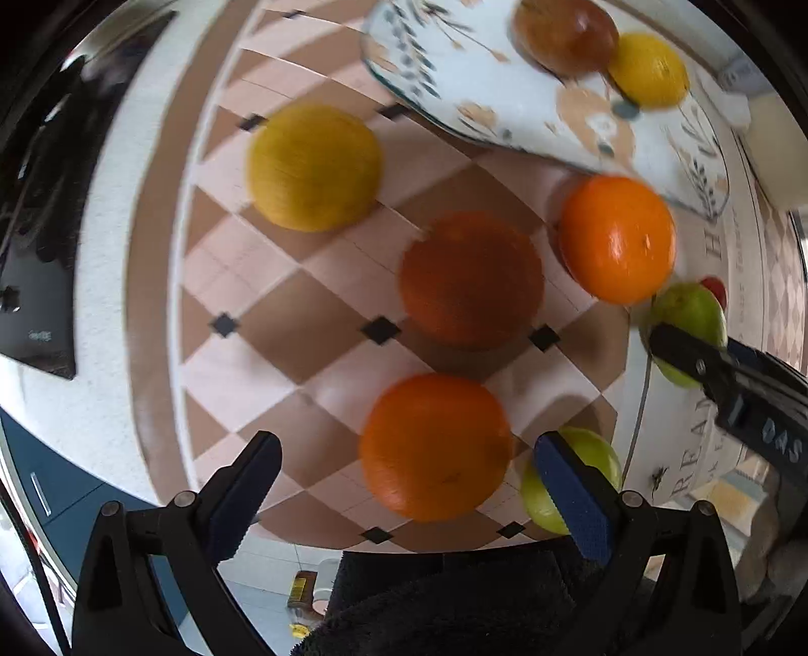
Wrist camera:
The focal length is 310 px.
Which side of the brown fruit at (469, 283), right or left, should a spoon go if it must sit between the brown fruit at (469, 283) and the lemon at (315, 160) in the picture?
left
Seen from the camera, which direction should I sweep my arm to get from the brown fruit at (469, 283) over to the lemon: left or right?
left
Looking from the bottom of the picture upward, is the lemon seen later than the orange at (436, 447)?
yes
